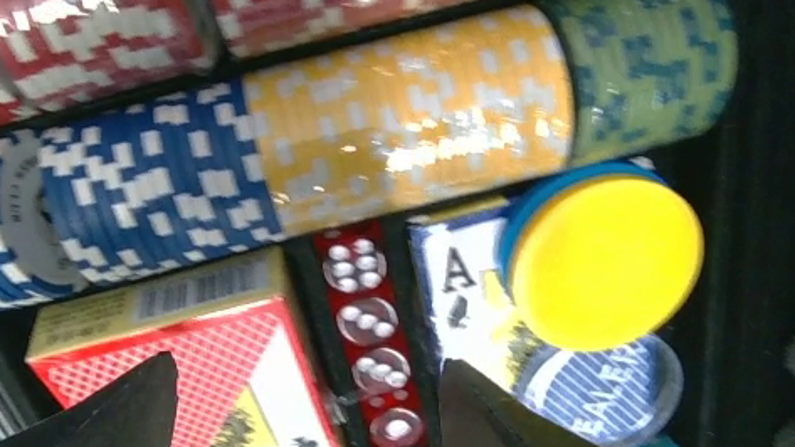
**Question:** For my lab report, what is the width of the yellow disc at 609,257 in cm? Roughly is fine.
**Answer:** 5 centimetres

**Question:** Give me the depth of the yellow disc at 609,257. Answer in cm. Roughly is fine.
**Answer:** 17 centimetres

